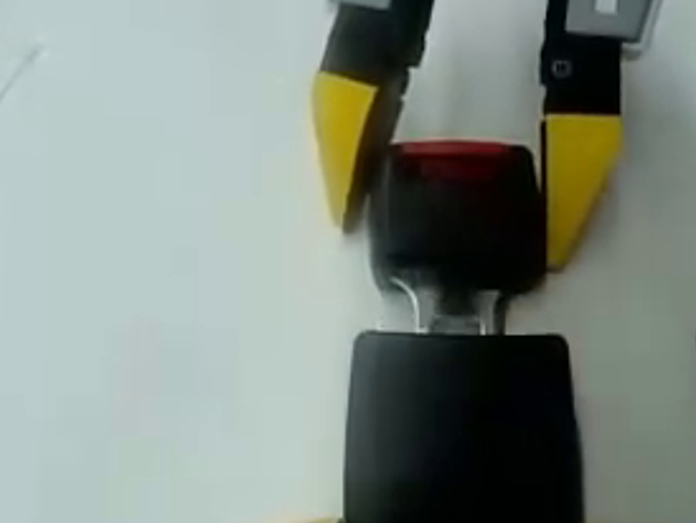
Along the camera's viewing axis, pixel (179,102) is 238 millimeters out.
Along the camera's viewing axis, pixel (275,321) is 164 millimeters out.
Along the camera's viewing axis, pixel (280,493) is 134 millimeters out.
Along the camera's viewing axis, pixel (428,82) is 221 millimeters out.
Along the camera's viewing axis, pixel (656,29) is 236 millimeters out.
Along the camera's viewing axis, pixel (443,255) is 146 millimeters out.
